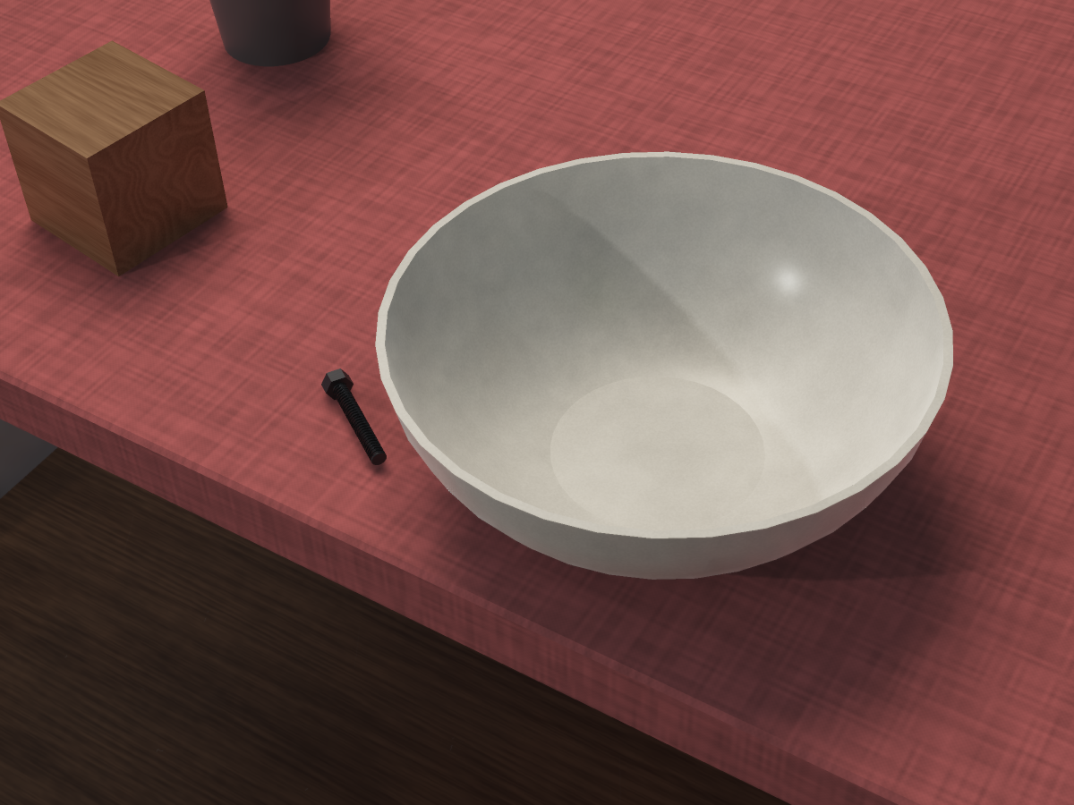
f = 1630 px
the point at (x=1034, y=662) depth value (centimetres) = 50.6
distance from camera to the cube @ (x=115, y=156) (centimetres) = 62.0
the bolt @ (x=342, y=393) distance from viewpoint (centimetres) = 58.9
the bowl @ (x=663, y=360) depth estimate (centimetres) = 59.9
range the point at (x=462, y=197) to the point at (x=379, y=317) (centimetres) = 16.2
